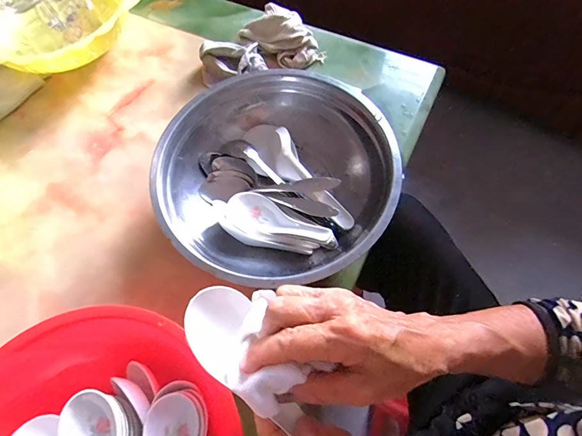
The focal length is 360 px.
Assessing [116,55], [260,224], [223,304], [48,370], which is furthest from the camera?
[116,55]

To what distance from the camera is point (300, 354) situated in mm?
220

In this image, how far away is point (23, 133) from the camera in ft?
1.653

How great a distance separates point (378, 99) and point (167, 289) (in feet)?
1.221

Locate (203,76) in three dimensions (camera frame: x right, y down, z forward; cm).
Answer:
(-12.6, -20.6, 52.1)

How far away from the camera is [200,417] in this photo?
1.037ft

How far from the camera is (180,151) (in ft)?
1.368

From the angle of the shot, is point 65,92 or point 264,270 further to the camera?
point 65,92

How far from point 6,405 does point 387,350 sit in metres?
0.323

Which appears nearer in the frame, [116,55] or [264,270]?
[264,270]

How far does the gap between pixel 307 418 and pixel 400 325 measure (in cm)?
9.1

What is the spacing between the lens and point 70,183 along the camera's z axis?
46.8cm

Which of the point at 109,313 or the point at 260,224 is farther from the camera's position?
the point at 260,224

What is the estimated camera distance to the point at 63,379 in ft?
1.057

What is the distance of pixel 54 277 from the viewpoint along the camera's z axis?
41.7cm

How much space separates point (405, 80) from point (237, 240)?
325 mm

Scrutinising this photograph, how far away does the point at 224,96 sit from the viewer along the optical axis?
0.441 meters

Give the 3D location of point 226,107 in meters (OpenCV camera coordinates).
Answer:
(-0.079, -0.137, 0.446)

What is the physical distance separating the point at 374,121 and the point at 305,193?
0.112m

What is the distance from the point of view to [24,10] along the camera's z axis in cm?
48.0

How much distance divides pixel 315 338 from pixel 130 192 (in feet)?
1.114

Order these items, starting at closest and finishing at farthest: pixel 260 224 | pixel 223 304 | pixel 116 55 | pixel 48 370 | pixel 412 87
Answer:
pixel 223 304 → pixel 48 370 → pixel 260 224 → pixel 412 87 → pixel 116 55

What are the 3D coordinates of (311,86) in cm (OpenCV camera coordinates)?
(2.5, -15.9, 43.3)
